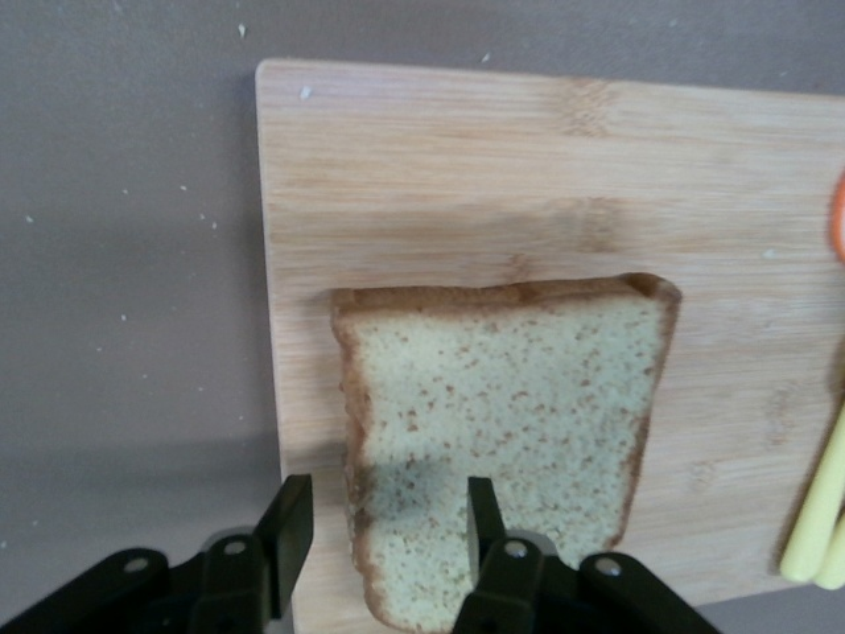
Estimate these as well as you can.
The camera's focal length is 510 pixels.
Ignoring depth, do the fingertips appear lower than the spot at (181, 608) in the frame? No.
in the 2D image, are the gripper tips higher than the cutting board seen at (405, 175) No.
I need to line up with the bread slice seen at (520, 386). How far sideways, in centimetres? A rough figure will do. 4 centimetres right to line up with the bread slice seen at (520, 386).
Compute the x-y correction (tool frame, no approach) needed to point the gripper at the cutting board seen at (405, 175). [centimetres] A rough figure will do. 0 centimetres right and 10 centimetres up, then it's aligned.
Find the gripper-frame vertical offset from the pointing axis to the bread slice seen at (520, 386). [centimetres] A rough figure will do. Just 4 centimetres up.
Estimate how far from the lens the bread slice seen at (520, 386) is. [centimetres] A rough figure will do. That's 16 centimetres.
